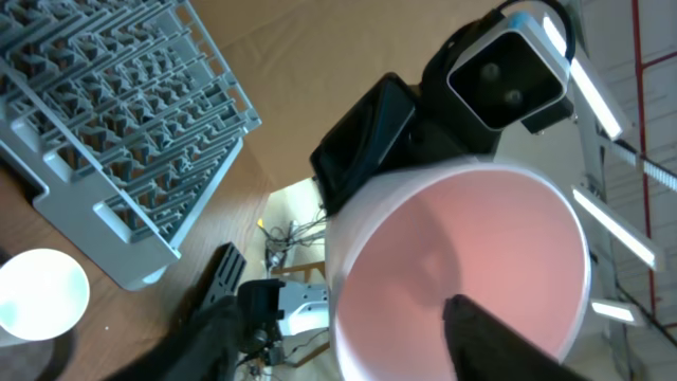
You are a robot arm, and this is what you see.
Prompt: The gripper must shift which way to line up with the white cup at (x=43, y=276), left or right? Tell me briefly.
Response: From what I can see, left.

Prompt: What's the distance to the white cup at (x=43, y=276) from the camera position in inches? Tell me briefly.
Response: Somewhere near 11.7 inches.

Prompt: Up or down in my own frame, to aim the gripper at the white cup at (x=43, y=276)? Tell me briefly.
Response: Move down.

